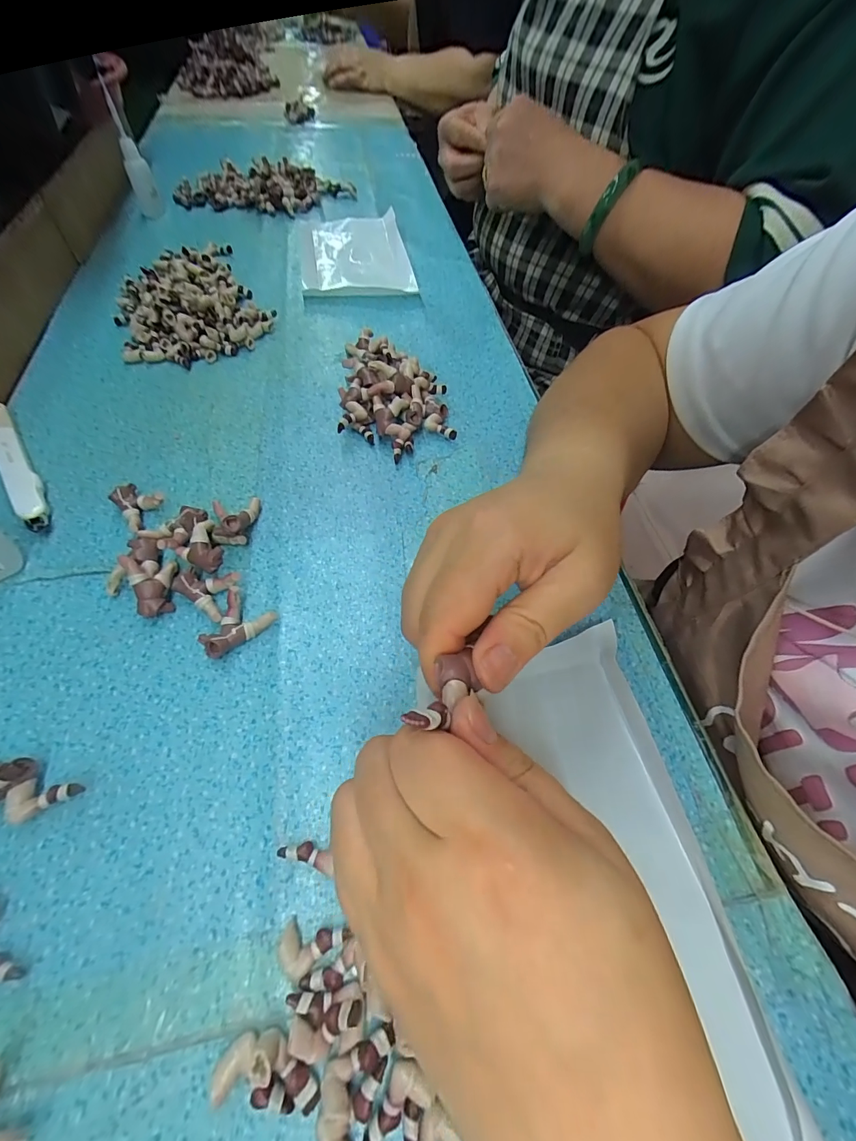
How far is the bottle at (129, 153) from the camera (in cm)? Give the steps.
Endpoints: (98, 70), (152, 219)
Physical size ~ 18.4 cm
Size in the image = sqrt((152 - 98)**2 + (219 - 70)**2) = 158 px
Focal length ~ 410 px
Distance = focal length * physical size / size in the image = 410 * 18.4 / 158 = 47.7 cm
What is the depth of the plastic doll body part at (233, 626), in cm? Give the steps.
Endpoints: (241, 594), (204, 650)
Physical size ~ 3.6 cm
Size in the image = sqrt((241 - 204)**2 + (650 - 594)**2) = 67 px
Distance = focal length * physical size / size in the image = 410 * 3.6 / 67 = 22.0 cm
